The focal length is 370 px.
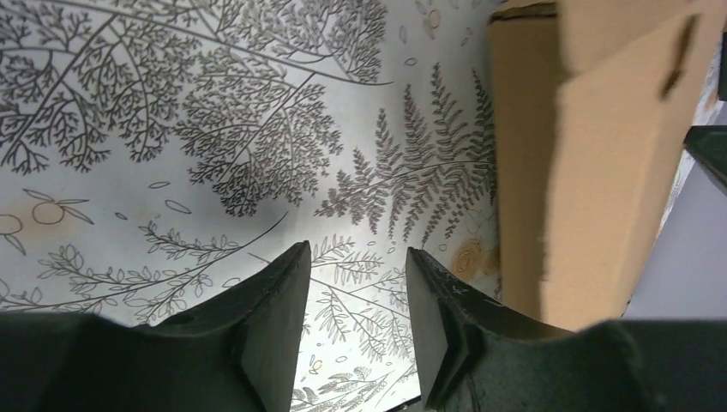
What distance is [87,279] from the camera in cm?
11.3

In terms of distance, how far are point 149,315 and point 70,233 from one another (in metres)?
0.039

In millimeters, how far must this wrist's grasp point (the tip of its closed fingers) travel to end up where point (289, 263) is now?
39

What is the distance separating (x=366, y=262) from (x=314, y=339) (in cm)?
4.7

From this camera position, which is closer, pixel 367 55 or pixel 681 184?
pixel 367 55

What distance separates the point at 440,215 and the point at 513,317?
0.459 ft

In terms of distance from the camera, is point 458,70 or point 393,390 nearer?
point 458,70

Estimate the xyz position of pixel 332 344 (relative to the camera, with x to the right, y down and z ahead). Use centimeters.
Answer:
(-1.8, 7.2, 19.7)

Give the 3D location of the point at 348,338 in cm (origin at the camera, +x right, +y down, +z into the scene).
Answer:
(-0.9, 7.1, 20.4)

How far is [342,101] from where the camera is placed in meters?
0.147

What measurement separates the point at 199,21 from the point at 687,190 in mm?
842

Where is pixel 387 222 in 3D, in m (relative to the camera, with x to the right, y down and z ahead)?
(0.012, 0.007, 0.191)

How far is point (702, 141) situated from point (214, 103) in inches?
13.69

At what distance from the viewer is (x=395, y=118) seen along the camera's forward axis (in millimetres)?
168

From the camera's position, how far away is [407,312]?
9.18 inches

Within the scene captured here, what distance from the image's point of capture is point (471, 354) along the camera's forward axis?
0.210 ft

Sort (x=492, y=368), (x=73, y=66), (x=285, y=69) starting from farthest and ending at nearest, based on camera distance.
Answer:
(x=285, y=69) > (x=73, y=66) > (x=492, y=368)

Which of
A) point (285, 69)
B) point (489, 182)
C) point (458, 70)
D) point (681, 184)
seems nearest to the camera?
point (285, 69)

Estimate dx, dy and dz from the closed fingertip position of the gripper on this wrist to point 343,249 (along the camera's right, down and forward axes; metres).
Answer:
(-0.008, 0.000, 0.028)

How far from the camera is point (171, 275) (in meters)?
0.129

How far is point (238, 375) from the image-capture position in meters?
0.067

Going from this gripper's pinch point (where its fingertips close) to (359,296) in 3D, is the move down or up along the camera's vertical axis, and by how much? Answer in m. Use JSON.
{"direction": "down", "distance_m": 0.027}

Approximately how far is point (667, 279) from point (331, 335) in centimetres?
76.5

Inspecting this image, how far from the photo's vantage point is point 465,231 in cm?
24.1

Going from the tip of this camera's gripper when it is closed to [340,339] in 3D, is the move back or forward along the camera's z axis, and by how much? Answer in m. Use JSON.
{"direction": "forward", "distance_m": 0.051}

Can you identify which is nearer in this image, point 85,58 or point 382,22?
point 85,58

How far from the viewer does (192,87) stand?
112 millimetres
